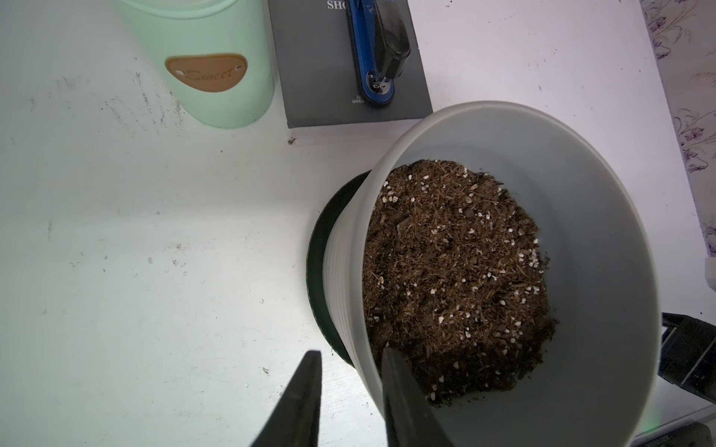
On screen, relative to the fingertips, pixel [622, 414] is lower.
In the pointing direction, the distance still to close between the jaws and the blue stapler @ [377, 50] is 8.6 inches.
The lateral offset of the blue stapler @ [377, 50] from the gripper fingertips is 0.9 inches right.
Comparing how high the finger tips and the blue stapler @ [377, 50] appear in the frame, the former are lower.
